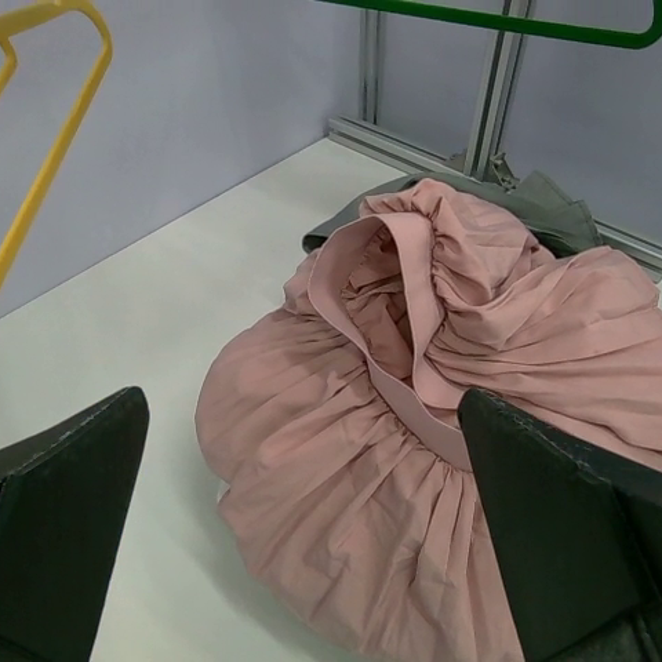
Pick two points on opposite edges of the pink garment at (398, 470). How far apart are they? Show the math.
Real size ≈ 35.0 cm
Edges: (269, 587), (630, 262)
Size in pixels = √((630 − 269)² + (587 − 262)²) = 486 px
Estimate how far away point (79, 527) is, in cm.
10.7
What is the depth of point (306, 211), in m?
0.851
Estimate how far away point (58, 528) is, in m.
0.099
